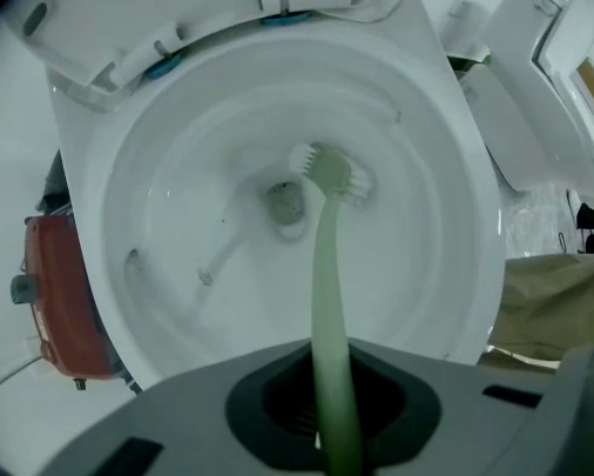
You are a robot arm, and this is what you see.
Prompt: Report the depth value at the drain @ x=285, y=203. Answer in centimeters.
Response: 34.0 centimeters

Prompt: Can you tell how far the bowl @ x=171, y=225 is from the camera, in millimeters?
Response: 200 millimeters

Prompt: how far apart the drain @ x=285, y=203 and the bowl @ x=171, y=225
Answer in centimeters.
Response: 19.8 centimeters

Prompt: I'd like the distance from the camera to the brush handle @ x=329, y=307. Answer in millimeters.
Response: 97 millimeters

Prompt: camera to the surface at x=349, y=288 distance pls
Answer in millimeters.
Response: 196 millimeters

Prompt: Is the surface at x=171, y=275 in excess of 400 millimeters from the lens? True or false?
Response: false

